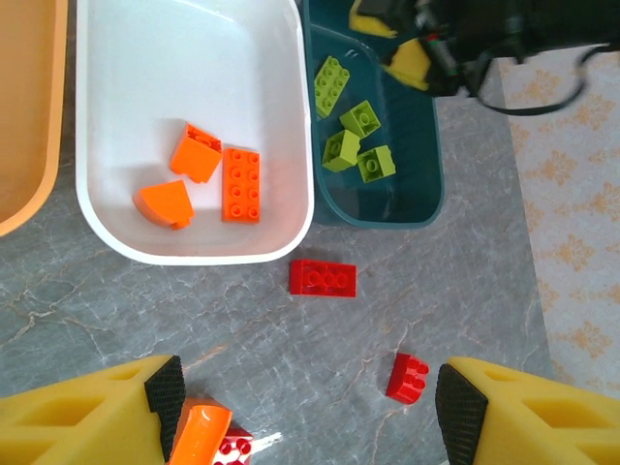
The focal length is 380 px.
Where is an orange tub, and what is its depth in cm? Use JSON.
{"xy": [33, 24], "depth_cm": 26.5}
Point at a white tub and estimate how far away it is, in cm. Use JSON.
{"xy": [216, 65], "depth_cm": 34.1}
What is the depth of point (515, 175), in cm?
61.6
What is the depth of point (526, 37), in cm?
24.5
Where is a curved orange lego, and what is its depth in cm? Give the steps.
Location: (165, 203)
Opposite edges: (143, 214), (189, 199)
Size in pixels = sqrt((189 - 143)^2 + (214 - 199)^2) = 48 px
True size: about 3.5 cm
Distance from the camera = focal length * true size / size in pixels = 380 * 3.5 / 48 = 27.7 cm
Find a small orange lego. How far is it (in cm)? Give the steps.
Location: (197, 157)
Opposite edges: (188, 176), (208, 132)
Size in pixels = sqrt((208 - 188)^2 + (176 - 132)^2) = 48 px
True size: about 4.0 cm
Distance from the camera = focal length * true size / size in pixels = 380 * 4.0 / 48 = 31.7 cm
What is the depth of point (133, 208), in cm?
28.7
